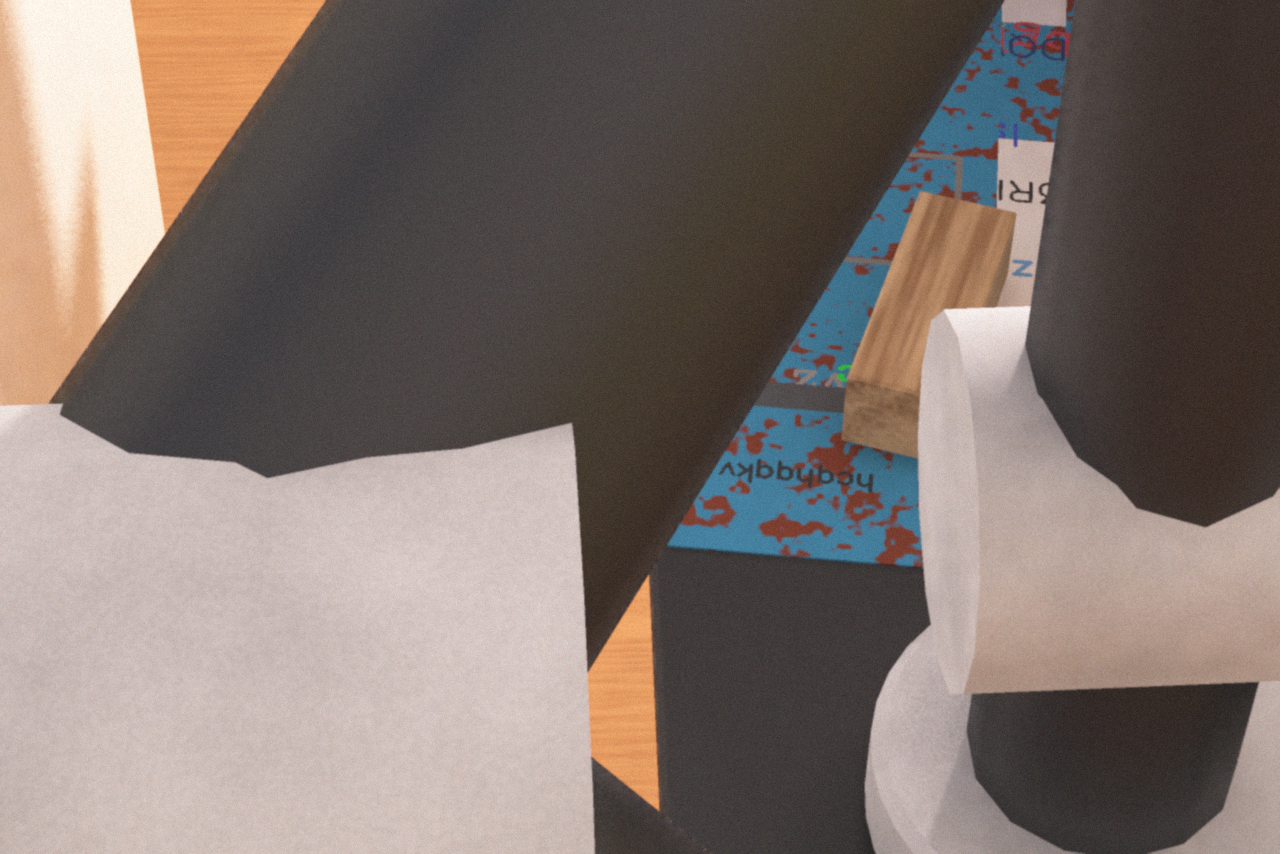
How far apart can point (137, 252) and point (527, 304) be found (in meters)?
1.300

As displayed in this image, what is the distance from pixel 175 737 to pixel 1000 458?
1.418ft

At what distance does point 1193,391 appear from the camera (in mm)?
711

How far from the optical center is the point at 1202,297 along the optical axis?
68.9cm

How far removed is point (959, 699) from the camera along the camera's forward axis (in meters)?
0.892

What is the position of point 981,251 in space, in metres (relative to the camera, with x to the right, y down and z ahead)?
(0.122, -0.063, 1.031)

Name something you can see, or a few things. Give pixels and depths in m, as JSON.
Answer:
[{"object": "block", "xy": [916, 288], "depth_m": 1.017}]

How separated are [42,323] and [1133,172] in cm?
76.1

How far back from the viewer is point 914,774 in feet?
2.863

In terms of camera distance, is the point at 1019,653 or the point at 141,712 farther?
the point at 1019,653

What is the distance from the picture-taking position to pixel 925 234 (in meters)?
1.036

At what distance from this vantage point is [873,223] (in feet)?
3.573

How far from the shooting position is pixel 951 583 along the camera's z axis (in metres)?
0.791

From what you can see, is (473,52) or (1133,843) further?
(1133,843)

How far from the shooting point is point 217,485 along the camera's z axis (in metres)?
0.356

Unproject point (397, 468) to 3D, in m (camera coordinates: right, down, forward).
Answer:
(-0.030, 0.005, 0.359)

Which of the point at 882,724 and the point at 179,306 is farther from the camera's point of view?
the point at 882,724
